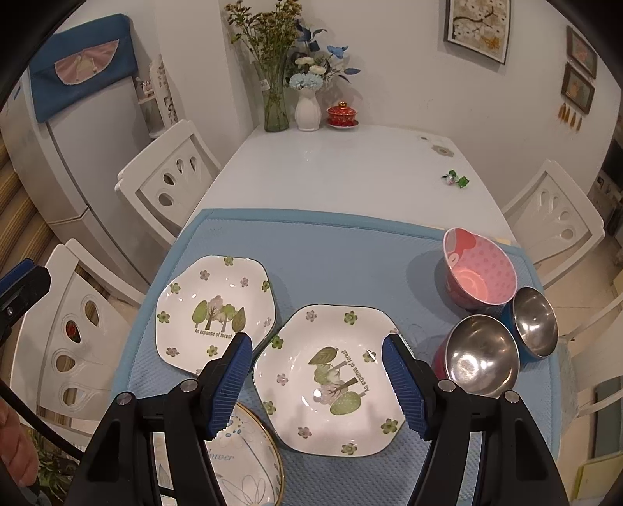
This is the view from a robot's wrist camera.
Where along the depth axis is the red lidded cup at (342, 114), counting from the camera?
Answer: 67.0 centimeters.
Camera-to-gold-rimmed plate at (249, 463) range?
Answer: 19.9 centimeters.
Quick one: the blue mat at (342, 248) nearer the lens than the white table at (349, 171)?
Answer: Yes.
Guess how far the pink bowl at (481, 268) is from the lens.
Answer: 34.0 centimeters.
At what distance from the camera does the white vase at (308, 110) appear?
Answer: 66.0 centimeters.
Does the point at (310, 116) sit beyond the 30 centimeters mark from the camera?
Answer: Yes.
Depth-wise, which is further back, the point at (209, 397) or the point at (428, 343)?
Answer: The point at (428, 343).
